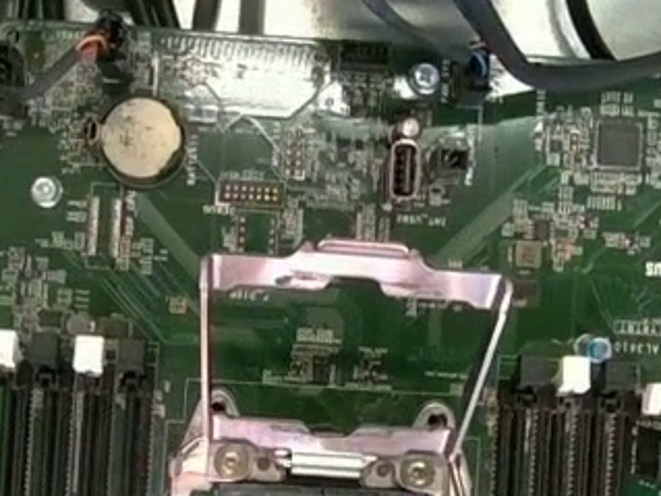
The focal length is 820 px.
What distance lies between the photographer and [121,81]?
0.21 meters

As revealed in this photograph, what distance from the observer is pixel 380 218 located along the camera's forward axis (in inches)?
8.44

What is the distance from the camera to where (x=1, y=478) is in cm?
19.5

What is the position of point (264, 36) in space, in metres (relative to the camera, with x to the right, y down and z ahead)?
(-0.017, -0.054, 0.218)

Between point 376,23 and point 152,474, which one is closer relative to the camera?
point 152,474

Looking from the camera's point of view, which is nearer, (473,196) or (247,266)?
(247,266)

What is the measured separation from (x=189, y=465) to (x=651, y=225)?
13.5 cm

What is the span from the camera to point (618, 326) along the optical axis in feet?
0.71

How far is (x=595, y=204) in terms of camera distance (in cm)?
21.9

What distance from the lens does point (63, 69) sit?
19.4 cm

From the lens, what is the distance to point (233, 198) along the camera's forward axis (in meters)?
0.21

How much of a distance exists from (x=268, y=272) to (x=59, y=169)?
0.263ft

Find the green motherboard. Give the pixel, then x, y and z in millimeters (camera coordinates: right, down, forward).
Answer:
[260, 200], at (-18, -12, 212)

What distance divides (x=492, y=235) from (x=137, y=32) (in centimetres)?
10.5

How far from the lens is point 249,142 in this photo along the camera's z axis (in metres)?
0.21

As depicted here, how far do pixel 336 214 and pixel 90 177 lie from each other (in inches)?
2.50

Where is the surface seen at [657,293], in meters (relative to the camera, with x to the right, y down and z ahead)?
(0.085, 0.012, 0.217)
